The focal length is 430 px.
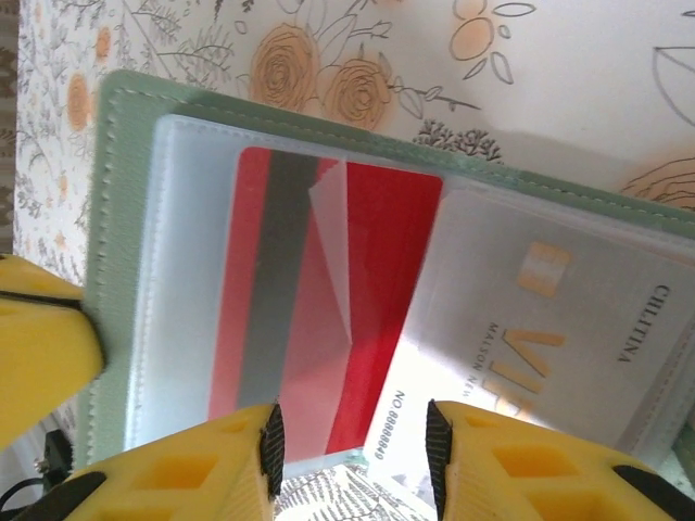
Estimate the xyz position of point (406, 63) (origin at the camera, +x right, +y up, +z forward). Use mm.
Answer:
(18, 62, 133)

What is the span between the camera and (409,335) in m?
0.12

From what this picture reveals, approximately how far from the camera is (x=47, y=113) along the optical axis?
0.34 metres

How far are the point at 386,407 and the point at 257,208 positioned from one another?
0.231ft

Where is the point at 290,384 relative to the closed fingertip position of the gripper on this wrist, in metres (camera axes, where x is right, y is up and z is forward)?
(-0.017, 0.003, 0.018)

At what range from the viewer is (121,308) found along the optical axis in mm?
87

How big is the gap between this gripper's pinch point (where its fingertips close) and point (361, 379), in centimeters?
3.0

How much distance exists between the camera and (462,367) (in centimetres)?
10.7

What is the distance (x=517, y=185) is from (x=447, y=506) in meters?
0.07

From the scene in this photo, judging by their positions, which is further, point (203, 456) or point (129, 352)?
point (129, 352)

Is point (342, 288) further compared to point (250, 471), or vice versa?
point (342, 288)

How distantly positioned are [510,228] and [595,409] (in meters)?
0.04

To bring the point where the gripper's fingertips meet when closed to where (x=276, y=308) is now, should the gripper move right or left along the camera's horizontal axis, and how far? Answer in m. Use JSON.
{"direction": "left", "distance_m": 0.019}

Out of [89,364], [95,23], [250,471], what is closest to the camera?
[250,471]

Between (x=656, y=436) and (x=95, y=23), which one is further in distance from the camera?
(x=95, y=23)

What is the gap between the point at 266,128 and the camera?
0.285ft

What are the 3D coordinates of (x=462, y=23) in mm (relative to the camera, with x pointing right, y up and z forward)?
(32, 68, 121)

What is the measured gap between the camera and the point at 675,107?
0.304ft

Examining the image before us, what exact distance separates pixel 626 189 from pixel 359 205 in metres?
0.06

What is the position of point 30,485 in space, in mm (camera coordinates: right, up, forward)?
(-289, -204, 380)

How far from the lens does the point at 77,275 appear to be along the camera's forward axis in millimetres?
324

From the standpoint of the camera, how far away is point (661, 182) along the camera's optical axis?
3.75 inches

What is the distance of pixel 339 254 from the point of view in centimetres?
10.4

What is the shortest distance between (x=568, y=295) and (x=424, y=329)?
3.7 cm

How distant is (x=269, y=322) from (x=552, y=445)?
64 mm

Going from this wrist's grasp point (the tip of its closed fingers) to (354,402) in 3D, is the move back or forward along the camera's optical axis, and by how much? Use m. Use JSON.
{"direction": "forward", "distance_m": 0.032}

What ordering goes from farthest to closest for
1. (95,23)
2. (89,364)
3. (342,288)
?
1. (95,23)
2. (342,288)
3. (89,364)
